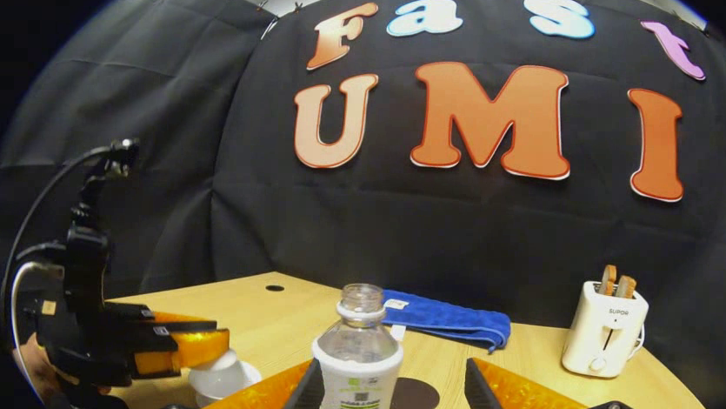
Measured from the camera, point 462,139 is 579 mm away.
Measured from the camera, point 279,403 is 84 mm away.
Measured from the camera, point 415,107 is 645 mm away.
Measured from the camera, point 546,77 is 468 mm away.
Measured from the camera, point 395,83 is 680 mm away.
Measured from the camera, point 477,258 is 563 mm away.
